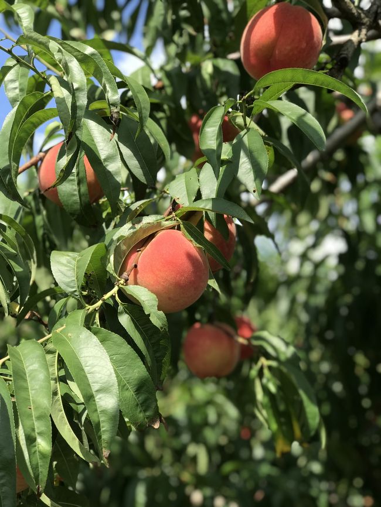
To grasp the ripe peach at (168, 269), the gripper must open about 7.3 cm.
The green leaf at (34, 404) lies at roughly 65.8 cm from the camera.
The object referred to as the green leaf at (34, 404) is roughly 11.3 cm long.
